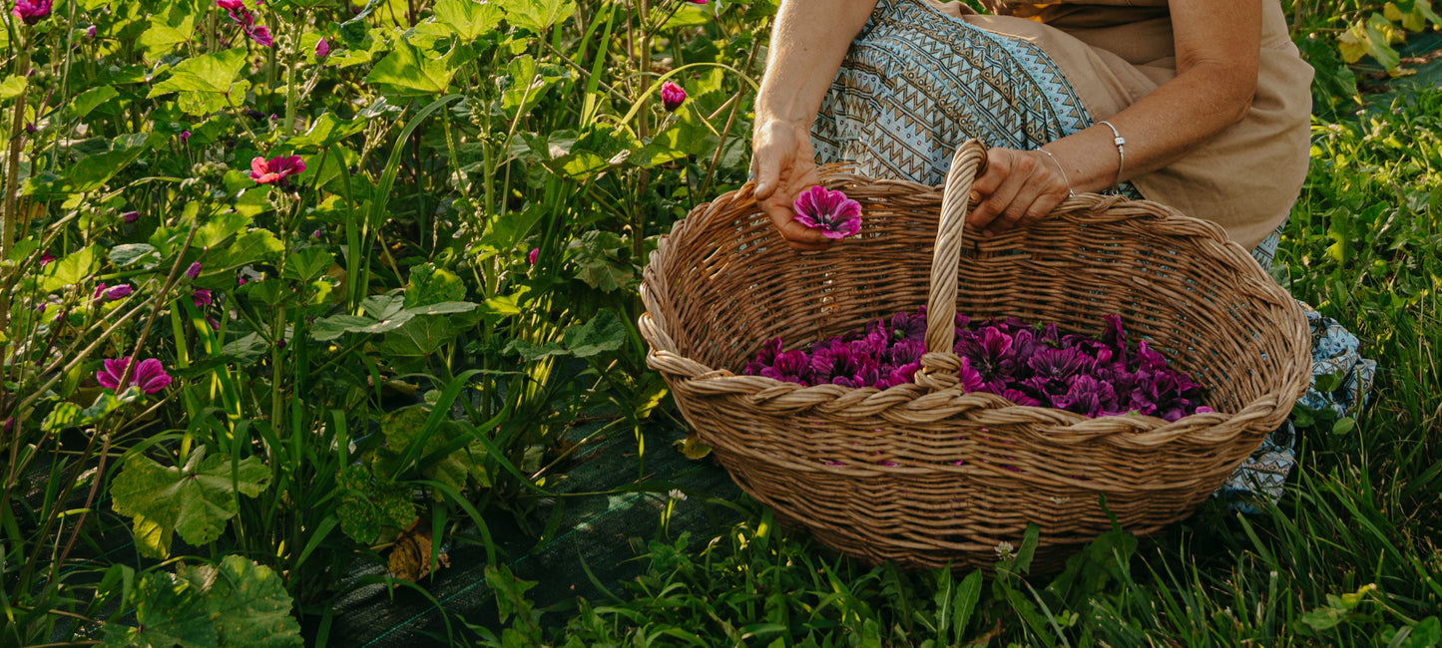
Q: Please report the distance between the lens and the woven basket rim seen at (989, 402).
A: 119 cm
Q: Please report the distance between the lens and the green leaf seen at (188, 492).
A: 120 cm
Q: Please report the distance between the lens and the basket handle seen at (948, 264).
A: 128 cm
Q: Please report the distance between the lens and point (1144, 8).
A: 162 cm
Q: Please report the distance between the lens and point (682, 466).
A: 163 cm
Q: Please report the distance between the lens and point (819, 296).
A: 170 cm
